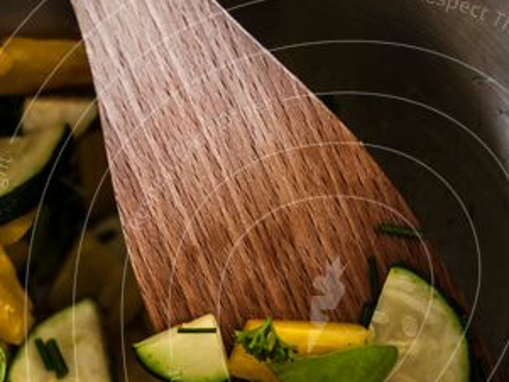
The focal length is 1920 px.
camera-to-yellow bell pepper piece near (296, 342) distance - 0.369 m.
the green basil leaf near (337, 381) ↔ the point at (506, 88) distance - 0.065 m.
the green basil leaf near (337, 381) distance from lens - 0.362 m.
